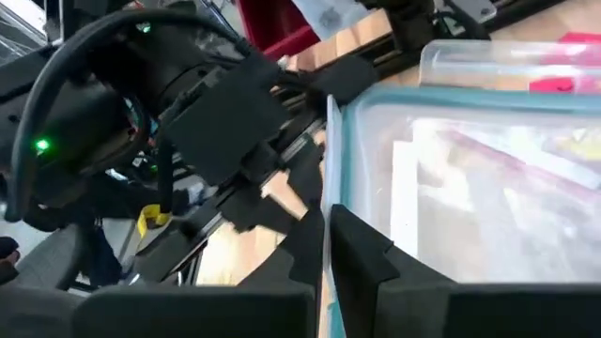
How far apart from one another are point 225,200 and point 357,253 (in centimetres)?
11.6

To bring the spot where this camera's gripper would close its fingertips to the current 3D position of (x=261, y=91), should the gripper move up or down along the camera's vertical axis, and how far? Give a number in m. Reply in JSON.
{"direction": "up", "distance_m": 0.054}

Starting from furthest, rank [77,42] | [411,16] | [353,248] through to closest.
[411,16], [77,42], [353,248]

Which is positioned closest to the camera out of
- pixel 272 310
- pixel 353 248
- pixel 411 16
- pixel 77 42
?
pixel 272 310

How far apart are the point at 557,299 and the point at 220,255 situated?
1.386 feet

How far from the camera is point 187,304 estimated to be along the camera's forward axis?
0.034 metres

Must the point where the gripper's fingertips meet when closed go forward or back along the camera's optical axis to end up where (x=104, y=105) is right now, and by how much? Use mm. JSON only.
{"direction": "forward", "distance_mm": 49}

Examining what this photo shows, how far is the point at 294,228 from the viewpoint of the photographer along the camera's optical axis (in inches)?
3.28

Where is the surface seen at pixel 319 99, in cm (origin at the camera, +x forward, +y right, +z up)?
(18.4, 1.2, 4.1)

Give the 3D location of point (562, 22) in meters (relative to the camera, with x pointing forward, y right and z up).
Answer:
(0.328, 0.286, 0.158)

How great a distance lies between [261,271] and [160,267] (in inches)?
4.87

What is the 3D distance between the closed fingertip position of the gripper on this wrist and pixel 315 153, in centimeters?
8.3

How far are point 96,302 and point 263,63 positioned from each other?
0.408 feet

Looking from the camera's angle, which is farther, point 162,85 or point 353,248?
point 162,85

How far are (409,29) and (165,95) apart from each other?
1.114ft

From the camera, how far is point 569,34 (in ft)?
1.033

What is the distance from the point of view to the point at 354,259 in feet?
0.234

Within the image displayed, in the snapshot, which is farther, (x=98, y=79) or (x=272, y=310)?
(x=98, y=79)

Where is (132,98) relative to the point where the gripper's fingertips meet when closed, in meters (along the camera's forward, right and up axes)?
(0.059, -0.103, 0.057)

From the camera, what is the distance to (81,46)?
0.470ft

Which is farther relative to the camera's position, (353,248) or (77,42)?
(77,42)

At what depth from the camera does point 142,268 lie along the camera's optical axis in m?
0.159

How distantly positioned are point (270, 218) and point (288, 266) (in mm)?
112

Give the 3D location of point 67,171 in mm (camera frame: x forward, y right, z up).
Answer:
(159, -122, -2)

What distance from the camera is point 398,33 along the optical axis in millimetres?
397

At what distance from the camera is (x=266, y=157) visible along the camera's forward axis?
0.161 meters

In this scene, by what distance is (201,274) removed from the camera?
418mm
